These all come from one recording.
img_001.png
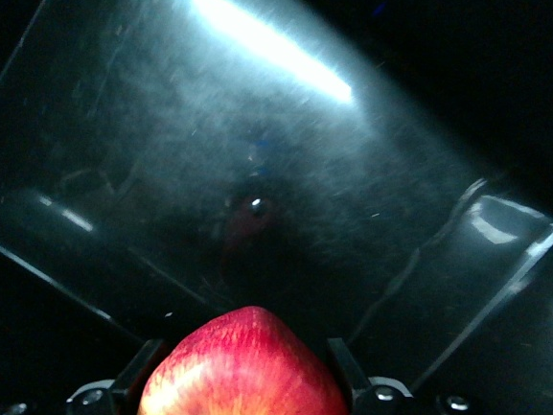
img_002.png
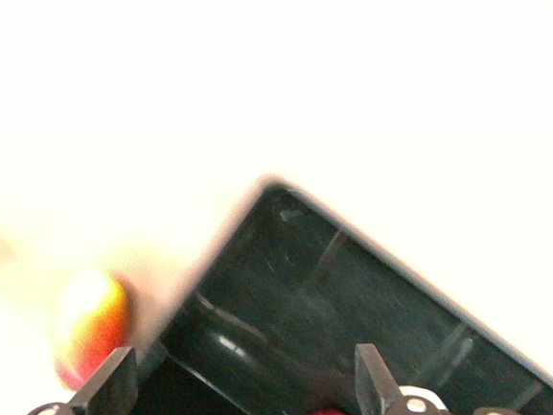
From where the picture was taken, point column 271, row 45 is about 0.318 metres away.
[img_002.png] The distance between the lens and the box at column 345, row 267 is 0.343 metres.
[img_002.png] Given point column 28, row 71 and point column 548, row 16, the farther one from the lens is point column 28, row 71.
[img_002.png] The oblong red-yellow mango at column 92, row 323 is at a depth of 0.329 metres.
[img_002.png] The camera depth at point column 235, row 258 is 0.353 metres.
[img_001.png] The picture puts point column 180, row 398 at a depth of 0.104 metres.
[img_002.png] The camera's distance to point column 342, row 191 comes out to 0.332 metres.
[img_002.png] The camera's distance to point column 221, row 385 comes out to 0.380 metres.
